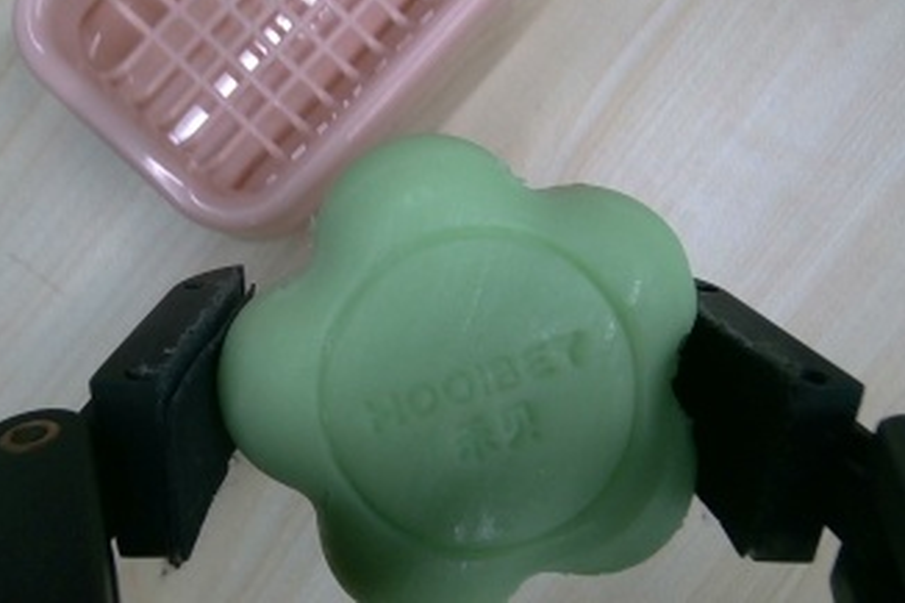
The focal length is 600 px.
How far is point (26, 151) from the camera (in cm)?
17.5
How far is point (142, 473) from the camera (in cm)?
6.9
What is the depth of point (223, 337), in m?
0.082
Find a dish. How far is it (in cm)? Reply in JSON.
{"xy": [259, 62], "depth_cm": 16.9}
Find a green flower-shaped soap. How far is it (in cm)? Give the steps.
Location: (464, 382)
Opposite edges: (220, 368), (675, 368)
Span in the image = 675 - 220 = 455 px
True span ≈ 5.9 cm
Depth = focal length * true span / span in the image = 600 * 5.9 / 455 = 7.8 cm
